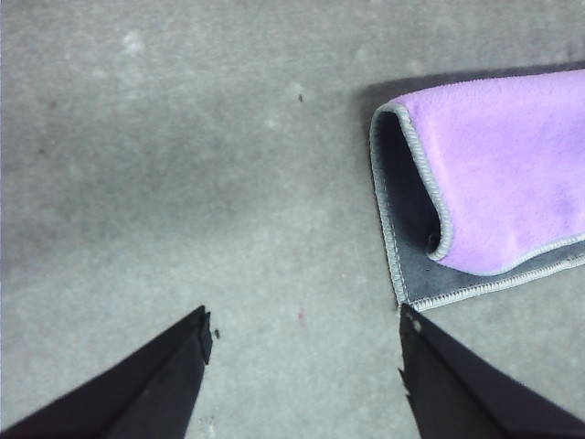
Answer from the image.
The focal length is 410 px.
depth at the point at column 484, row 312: 0.264 m
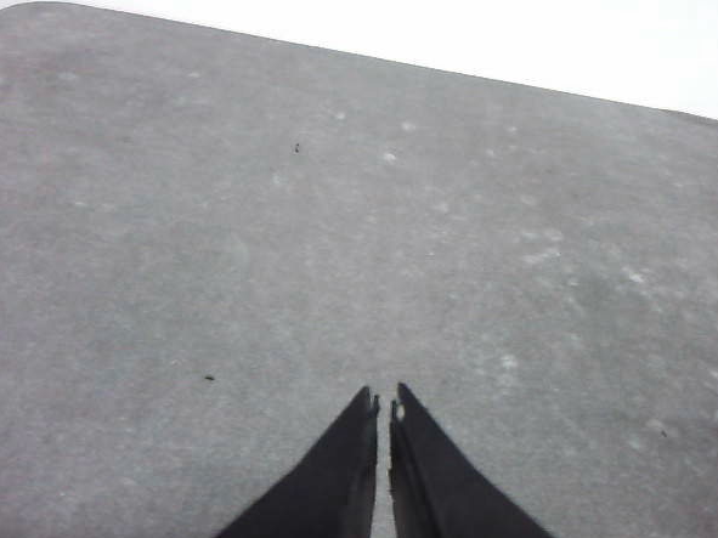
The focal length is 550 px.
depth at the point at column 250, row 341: 0.278 m
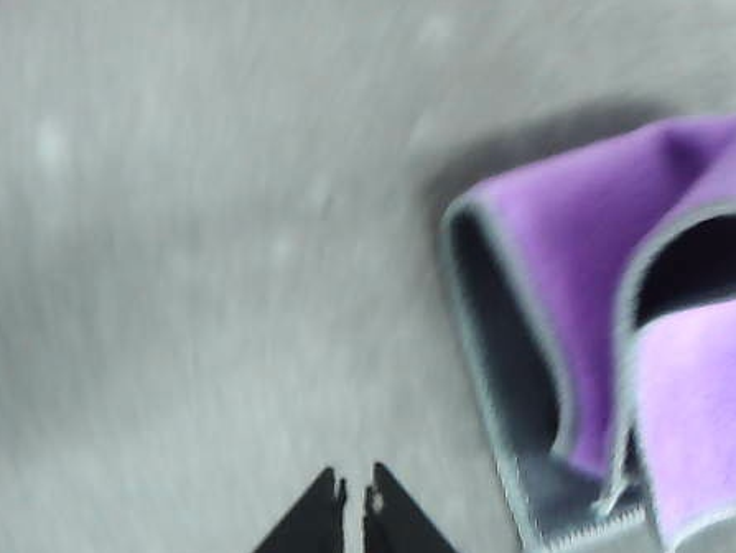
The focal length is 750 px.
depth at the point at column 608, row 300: 0.231 m
